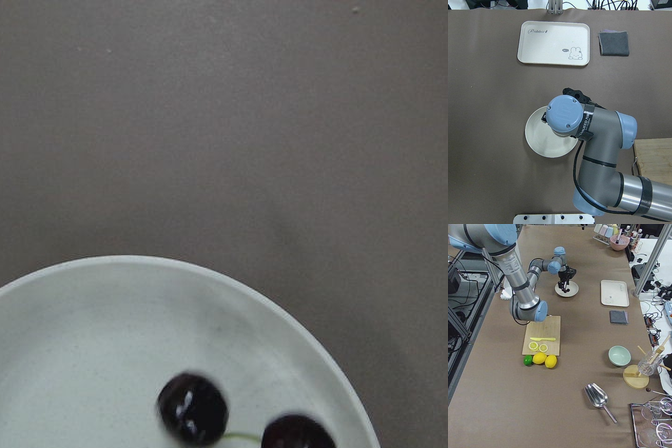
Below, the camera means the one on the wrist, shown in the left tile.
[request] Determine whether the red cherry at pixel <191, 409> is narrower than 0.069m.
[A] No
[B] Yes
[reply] [B]
